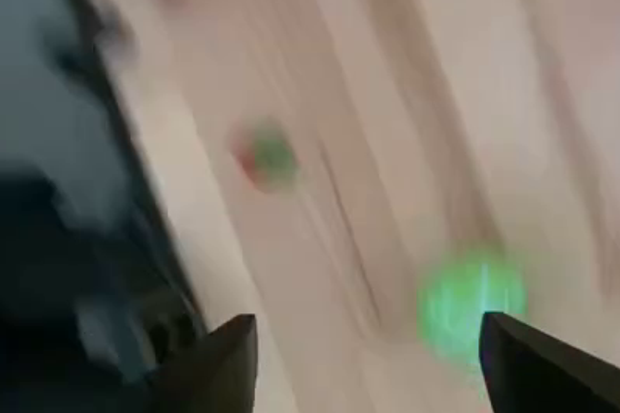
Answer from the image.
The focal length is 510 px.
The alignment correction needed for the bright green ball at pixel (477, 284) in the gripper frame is 57 mm to the right and 34 mm down.
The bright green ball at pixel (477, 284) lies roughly 119 mm from the fingertips.
